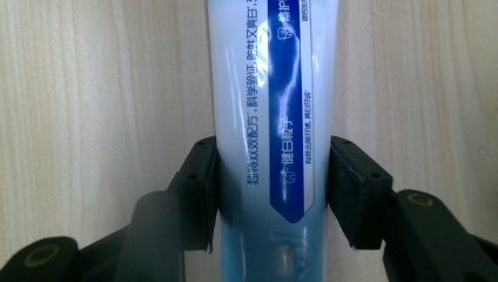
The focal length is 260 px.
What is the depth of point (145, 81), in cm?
11.0
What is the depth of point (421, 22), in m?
0.11
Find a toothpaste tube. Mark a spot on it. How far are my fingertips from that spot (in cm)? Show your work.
Where the fingertips would meet: at (268, 155), depth: about 11.2 cm
Toothpaste tube: at (269, 118), depth: about 7.3 cm
Ahead = object depth - fingertip depth = 7.3 - 11.2 = -3.9 cm
Right of the fingertips: about -0.3 cm
Down from the fingertips: about -1.3 cm
Distance = sqrt(ahead^2 + right^2 + down^2) = sqrt((-3.9)^2 + (-0.3)^2 + (-1.3)^2) = 4.1 cm
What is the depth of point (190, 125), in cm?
11.0
